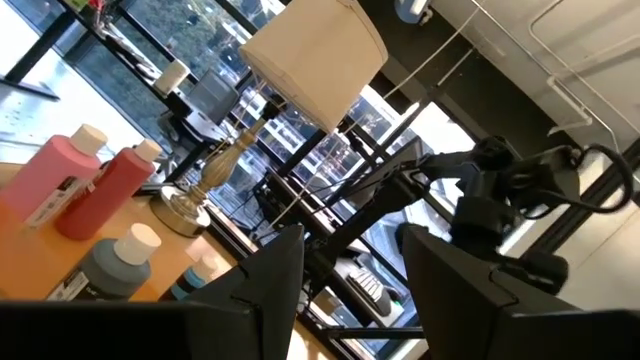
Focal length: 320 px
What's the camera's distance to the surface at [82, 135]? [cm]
32.5cm.
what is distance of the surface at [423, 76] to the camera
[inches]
141.9in.
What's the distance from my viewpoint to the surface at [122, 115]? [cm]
349.4cm.
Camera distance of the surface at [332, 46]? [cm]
59.5cm.
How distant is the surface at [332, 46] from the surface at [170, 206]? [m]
0.449m.
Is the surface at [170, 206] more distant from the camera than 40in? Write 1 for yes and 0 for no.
0
